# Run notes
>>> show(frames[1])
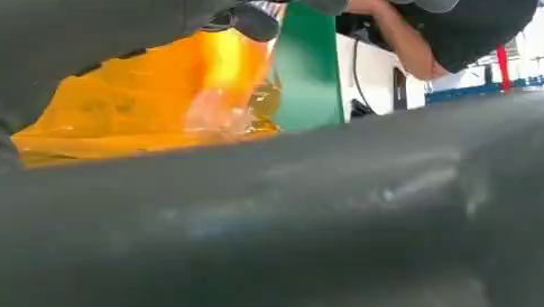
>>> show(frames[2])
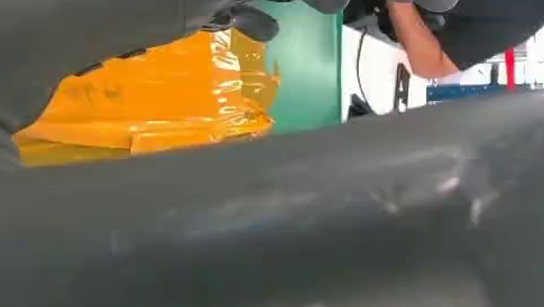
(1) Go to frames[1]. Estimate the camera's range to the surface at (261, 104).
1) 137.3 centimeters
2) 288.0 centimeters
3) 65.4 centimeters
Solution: 3) 65.4 centimeters
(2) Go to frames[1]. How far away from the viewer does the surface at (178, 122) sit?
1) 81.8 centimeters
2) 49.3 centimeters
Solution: 2) 49.3 centimeters
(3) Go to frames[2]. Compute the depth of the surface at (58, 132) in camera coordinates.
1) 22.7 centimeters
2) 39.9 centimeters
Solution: 2) 39.9 centimeters
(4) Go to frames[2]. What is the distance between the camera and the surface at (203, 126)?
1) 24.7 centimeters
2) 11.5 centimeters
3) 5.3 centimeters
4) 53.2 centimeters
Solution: 4) 53.2 centimeters
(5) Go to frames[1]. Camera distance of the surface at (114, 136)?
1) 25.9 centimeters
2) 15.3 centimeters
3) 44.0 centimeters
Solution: 3) 44.0 centimeters
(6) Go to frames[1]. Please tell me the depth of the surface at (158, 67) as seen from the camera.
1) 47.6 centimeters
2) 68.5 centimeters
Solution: 1) 47.6 centimeters
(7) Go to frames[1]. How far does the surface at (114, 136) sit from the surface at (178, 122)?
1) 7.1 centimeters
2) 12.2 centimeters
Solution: 1) 7.1 centimeters
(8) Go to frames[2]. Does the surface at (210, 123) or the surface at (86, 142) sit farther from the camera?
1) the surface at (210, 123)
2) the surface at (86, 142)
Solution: 1) the surface at (210, 123)
